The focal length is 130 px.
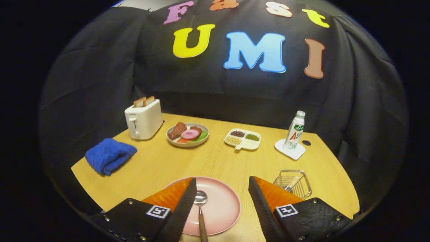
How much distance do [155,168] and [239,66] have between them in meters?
0.671

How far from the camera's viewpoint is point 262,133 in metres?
0.642

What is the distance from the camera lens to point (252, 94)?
66.0 centimetres

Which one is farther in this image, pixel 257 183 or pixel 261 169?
pixel 261 169

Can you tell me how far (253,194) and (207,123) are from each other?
0.646 m

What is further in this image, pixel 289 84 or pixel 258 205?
pixel 289 84

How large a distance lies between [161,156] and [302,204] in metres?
0.458

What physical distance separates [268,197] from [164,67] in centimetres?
89.6

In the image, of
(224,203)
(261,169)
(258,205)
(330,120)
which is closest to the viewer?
(258,205)

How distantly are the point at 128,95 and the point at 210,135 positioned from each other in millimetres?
789

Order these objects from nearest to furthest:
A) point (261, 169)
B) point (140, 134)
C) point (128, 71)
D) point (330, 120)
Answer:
point (261, 169)
point (140, 134)
point (330, 120)
point (128, 71)

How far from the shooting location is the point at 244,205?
23.8 centimetres

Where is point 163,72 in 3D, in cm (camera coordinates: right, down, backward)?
(-35.9, -37.8, -74.1)

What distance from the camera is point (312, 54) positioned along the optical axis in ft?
1.482

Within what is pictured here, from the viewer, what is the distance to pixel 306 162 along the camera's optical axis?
389mm

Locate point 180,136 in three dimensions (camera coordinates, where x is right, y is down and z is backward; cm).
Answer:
(-15.3, 8.0, -53.4)

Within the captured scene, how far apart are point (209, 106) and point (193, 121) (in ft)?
0.461

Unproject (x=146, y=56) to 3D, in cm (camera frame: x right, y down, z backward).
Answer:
(-53.3, -56.8, -71.3)

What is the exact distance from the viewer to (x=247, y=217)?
0.198 m

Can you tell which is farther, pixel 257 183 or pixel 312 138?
pixel 312 138

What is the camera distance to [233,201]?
24.2 centimetres

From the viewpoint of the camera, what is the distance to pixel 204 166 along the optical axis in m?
0.392

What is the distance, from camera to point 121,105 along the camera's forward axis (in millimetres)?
778
